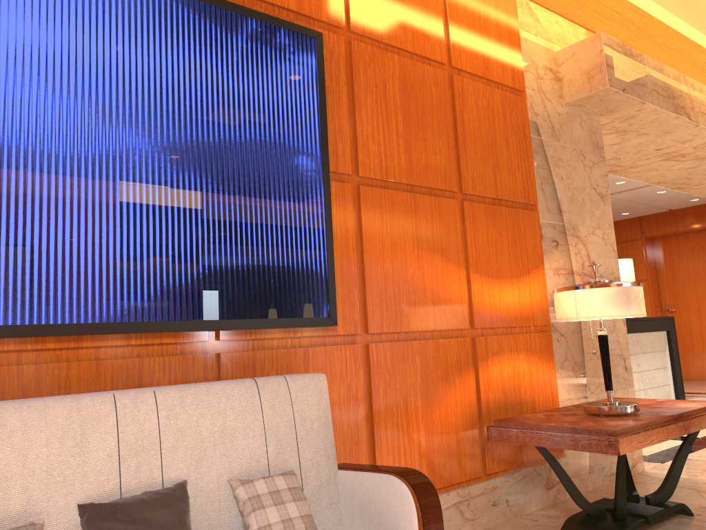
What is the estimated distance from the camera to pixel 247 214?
2.62 metres

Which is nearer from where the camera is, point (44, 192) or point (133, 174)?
point (44, 192)

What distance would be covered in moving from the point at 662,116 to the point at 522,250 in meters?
2.14

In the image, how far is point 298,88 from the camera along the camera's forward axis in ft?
9.54

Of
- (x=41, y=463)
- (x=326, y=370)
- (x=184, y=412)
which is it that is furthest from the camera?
(x=326, y=370)

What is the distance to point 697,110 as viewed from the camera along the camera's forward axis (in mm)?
5324

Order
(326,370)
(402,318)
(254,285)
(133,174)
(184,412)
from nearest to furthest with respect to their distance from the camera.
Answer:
1. (184,412)
2. (133,174)
3. (254,285)
4. (326,370)
5. (402,318)

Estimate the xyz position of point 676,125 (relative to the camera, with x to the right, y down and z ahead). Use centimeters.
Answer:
(280, -99, 529)

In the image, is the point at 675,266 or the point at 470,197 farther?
the point at 675,266

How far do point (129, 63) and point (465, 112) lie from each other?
2.09 meters

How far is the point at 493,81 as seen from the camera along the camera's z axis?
4.02 m

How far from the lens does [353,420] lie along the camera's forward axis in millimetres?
2859

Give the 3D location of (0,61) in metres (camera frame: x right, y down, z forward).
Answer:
(-1.21, -0.62, 2.10)

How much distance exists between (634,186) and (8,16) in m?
8.09

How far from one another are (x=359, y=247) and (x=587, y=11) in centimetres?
336

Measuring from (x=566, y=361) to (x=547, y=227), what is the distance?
0.92m

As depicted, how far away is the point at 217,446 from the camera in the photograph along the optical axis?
211 centimetres

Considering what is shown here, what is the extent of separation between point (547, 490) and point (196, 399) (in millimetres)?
2577

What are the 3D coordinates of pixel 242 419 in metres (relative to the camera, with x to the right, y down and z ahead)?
(-0.40, 0.64, 2.20)

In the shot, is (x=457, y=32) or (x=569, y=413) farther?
(x=457, y=32)

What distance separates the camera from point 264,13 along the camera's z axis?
284 cm

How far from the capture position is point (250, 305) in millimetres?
2557

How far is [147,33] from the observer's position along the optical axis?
8.08 ft
